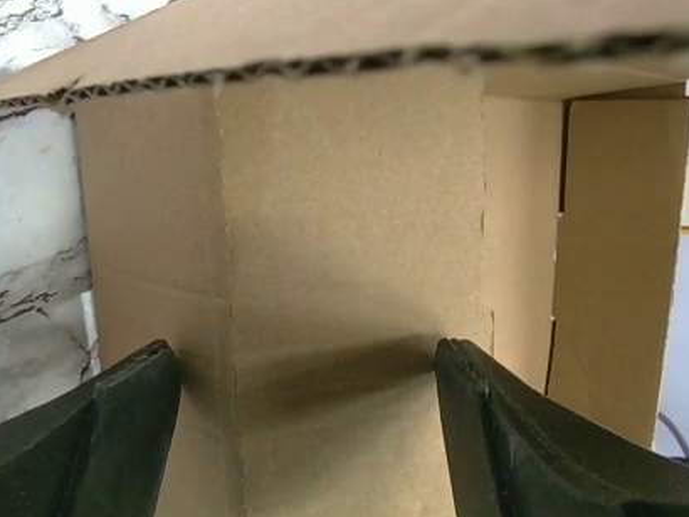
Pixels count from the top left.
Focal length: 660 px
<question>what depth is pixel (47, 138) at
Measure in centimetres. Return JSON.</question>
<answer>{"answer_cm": 17.0}</answer>
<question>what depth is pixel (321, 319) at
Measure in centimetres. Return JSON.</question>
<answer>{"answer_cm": 13.7}</answer>
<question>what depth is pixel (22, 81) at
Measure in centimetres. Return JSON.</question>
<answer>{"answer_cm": 15.5}</answer>
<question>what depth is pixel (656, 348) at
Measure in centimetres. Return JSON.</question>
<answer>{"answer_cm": 32.3}</answer>
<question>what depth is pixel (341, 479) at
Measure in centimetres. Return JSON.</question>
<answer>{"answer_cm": 14.6}</answer>
